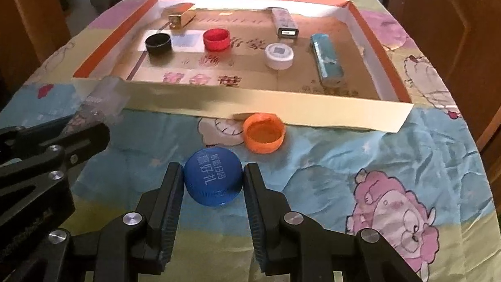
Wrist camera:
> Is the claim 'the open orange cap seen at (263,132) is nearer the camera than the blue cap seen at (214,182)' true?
no
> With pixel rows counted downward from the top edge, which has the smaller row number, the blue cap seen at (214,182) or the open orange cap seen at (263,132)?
the open orange cap
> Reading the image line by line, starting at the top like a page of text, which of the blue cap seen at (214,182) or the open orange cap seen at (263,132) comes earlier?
the open orange cap
